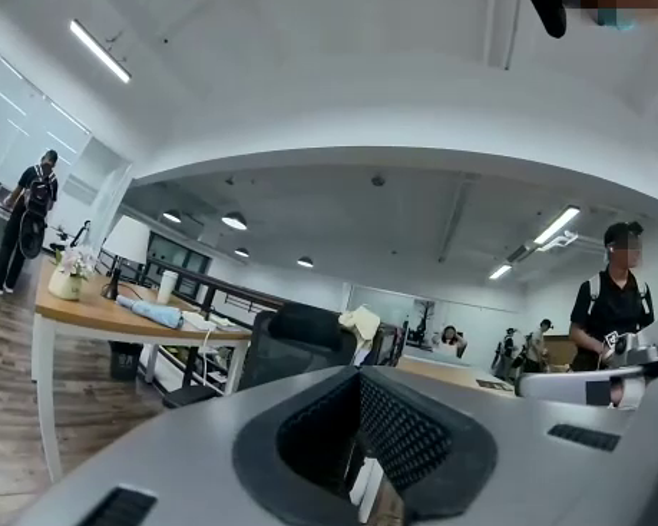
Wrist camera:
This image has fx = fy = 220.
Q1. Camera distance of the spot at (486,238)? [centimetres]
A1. 403.8

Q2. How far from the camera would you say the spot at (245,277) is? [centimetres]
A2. 727.7

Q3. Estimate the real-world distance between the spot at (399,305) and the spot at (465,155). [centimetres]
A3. 524.0

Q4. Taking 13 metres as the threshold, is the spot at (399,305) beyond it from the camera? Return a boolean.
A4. false

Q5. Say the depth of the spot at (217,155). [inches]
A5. 82.2

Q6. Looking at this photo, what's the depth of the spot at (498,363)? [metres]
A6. 4.530

